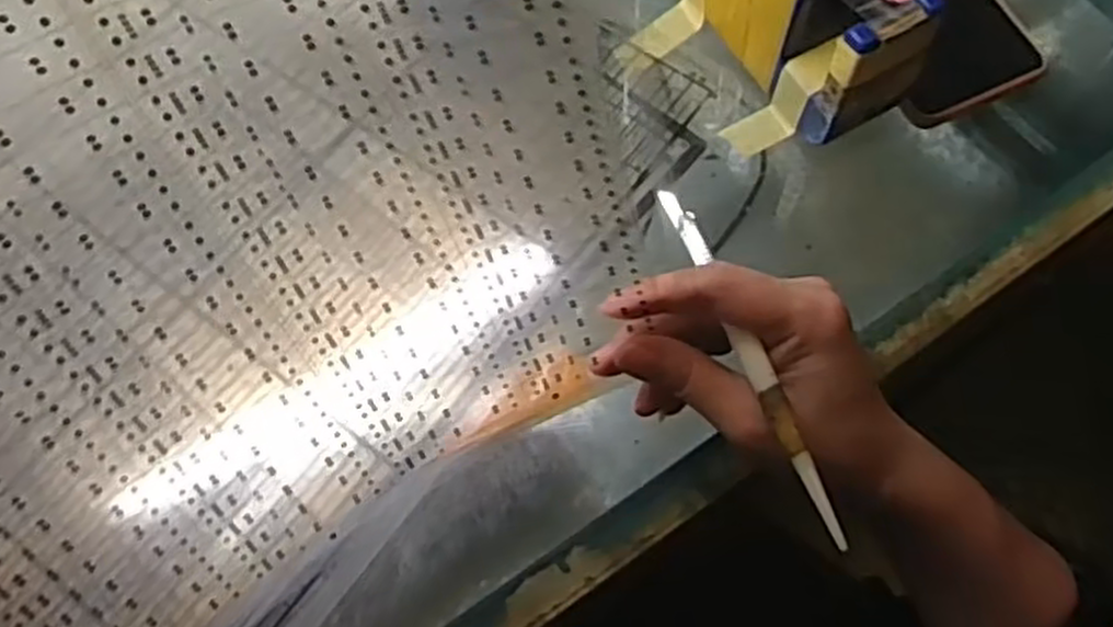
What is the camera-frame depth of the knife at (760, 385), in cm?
33.5
